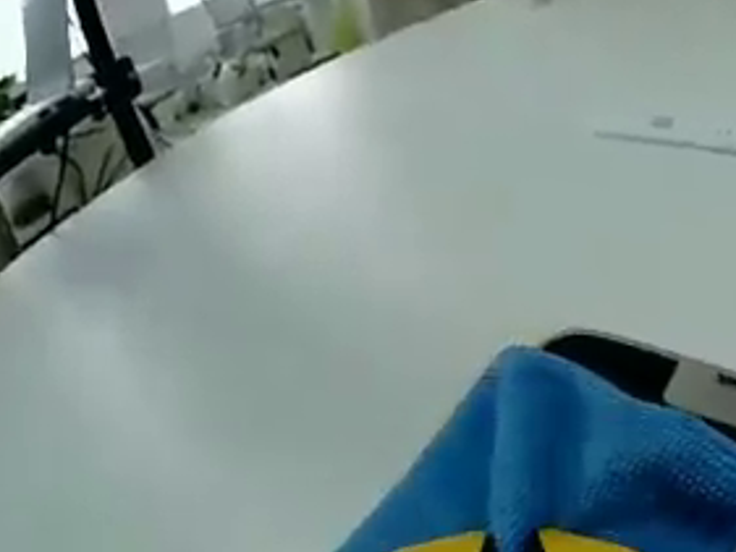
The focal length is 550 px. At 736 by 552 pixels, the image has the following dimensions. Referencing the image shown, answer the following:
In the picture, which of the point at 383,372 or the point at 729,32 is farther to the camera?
the point at 729,32

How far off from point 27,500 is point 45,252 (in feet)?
1.044

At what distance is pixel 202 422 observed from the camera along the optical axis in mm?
207

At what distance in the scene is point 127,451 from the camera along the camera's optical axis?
0.206m

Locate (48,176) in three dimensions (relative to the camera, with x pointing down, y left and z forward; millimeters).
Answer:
(-655, 2178, 3229)

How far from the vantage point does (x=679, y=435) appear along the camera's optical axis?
0.099 m

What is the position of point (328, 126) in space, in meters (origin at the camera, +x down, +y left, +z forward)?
(-0.125, 0.036, 0.457)

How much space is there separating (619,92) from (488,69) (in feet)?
0.507

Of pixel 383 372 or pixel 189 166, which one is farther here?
pixel 189 166

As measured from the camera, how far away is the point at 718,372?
14.1 cm

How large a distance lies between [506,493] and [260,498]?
0.088 meters

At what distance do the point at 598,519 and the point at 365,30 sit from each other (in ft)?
12.228

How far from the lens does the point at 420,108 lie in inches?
16.95

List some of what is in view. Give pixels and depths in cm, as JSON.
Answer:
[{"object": "blue cloth", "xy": [553, 446], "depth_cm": 11.9}, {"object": "black stand", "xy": [100, 40], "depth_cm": 64.6}]

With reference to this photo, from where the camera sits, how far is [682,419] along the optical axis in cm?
10.2

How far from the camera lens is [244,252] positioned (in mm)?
313

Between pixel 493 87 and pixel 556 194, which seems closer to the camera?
pixel 556 194

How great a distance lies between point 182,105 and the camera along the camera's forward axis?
416.3 cm
